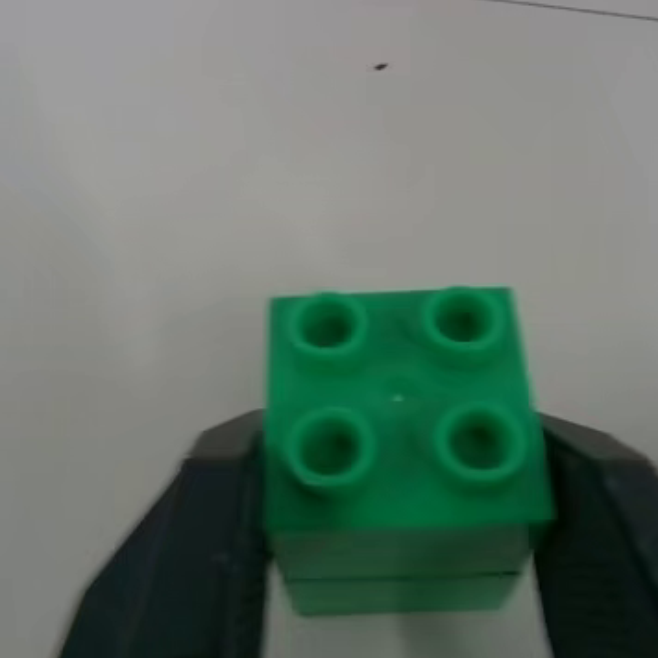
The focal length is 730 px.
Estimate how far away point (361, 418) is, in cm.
8.1
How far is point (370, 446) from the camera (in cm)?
7.9
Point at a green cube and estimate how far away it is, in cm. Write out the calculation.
Location: (402, 424)
Edges: (400, 293), (413, 610)
Size in pixels = sqrt((413 - 400)^2 + (610 - 293)^2) = 317 px
Actual size ≈ 4.0 cm
Depth = focal length * actual size / size in pixels = 730 * 4.0 / 317 = 9.2 cm
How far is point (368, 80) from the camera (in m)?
0.181
